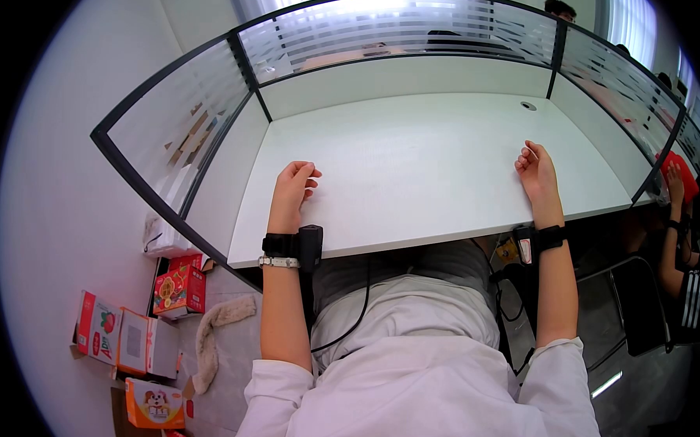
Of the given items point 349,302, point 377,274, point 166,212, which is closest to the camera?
point 166,212

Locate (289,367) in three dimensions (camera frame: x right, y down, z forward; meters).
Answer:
(-0.091, 0.212, 0.290)

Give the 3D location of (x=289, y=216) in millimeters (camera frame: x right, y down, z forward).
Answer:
(-94, -4, 367)

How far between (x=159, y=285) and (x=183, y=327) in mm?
330

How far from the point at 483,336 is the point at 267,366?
356 millimetres

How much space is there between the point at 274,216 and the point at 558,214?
0.473 metres

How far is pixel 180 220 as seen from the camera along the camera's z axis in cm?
31.6

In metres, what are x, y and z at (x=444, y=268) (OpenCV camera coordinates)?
(0.201, 0.105, 0.474)

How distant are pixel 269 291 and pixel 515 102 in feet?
2.881

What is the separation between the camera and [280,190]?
0.385 metres

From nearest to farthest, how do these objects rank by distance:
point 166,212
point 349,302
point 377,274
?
1. point 166,212
2. point 349,302
3. point 377,274

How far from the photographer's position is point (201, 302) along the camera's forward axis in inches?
47.97

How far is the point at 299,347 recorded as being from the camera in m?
0.326

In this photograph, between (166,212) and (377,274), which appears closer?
(166,212)

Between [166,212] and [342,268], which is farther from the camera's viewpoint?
[342,268]

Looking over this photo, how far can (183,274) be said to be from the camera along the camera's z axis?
1197 millimetres

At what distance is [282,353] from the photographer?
0.311m

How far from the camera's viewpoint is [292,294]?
13.66 inches

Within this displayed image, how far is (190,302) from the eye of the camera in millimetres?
1120

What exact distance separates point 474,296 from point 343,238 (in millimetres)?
488

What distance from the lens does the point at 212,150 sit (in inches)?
16.70

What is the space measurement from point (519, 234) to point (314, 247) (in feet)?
1.106
